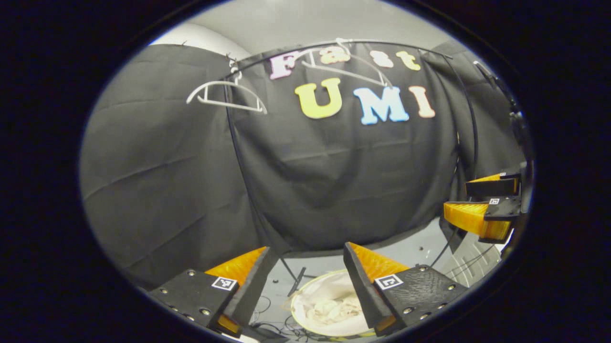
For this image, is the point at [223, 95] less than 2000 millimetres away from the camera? yes
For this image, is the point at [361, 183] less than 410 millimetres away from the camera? no
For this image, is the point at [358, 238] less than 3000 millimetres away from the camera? yes
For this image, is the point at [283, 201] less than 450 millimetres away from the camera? no
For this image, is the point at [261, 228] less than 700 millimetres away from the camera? no
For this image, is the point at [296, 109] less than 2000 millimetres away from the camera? yes
